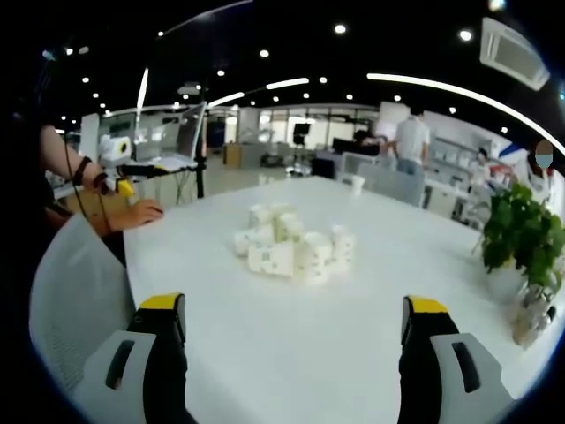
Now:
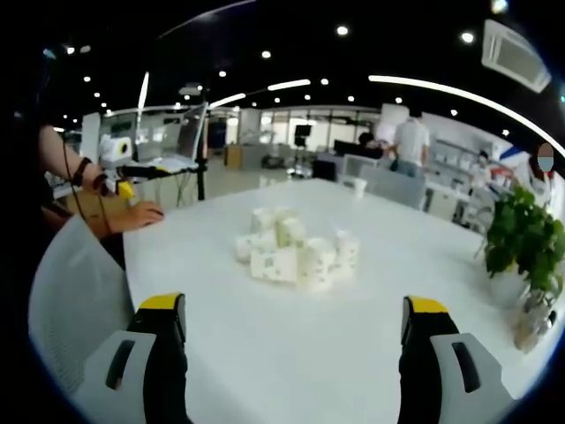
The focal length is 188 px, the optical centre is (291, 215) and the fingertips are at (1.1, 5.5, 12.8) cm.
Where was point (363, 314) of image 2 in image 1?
[359, 307]
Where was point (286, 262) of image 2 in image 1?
[283, 256]
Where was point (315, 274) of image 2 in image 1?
[311, 267]
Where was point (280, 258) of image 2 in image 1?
[277, 252]
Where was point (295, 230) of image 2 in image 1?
[292, 225]
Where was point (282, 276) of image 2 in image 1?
[278, 270]
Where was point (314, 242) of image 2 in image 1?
[310, 236]
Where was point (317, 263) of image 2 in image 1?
[313, 257]
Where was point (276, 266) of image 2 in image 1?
[273, 260]
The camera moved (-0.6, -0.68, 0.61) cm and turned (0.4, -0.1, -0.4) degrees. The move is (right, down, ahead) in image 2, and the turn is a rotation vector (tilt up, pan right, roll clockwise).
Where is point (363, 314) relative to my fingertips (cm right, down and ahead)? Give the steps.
In image 1: (359, 307)
Lens distortion: too large to triangulate
Depth by eye ≈ 28.2 cm
Right of the camera ≈ 12.6 cm
Down from the camera ≈ 17.4 cm
From the fingertips = (right, down, depth) - fingertips = (12.6, 17.4, 28.2) - (1.1, 5.5, 12.8) = (11.5, 11.9, 15.4) cm
Between the fingers? no
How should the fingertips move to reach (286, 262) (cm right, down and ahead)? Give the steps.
In image 1: (283, 256)
Lens distortion: small
Corrected for the turn = (283, 256) rotated by (-0.4, 0.1, 0.4) degrees = (283, 257)
Parallax in y = 257 - 262 = -5 px, too small to triangulate
Depth by eye ≈ 32.7 cm
Right of the camera ≈ -1.0 cm
Down from the camera ≈ 8.3 cm
From the fingertips = (right, down, depth) - fingertips = (-1.0, 8.3, 32.7) - (1.1, 5.5, 12.8) = (-2.1, 2.8, 19.9) cm
Between the fingers? no
